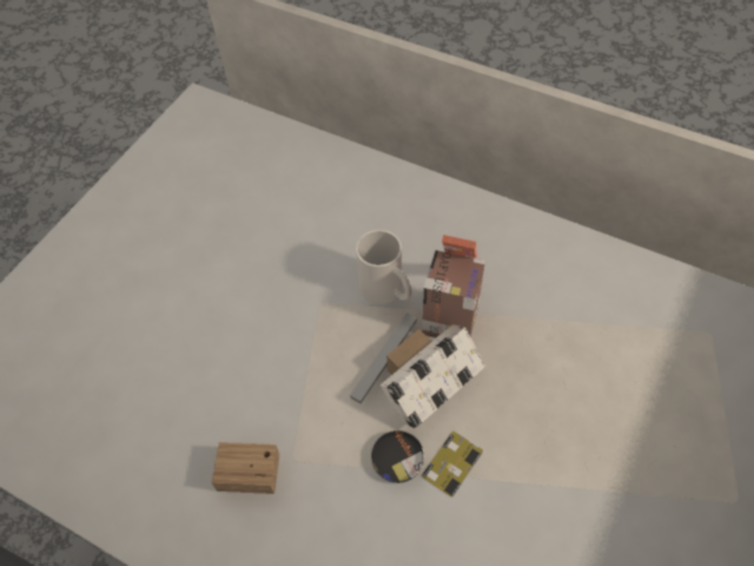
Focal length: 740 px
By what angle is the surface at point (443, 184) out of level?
0 deg.
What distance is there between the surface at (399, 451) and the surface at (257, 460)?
20.6 cm.
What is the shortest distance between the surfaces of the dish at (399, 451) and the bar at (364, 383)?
6.5 cm.
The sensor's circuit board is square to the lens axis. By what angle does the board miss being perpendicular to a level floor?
56 deg.
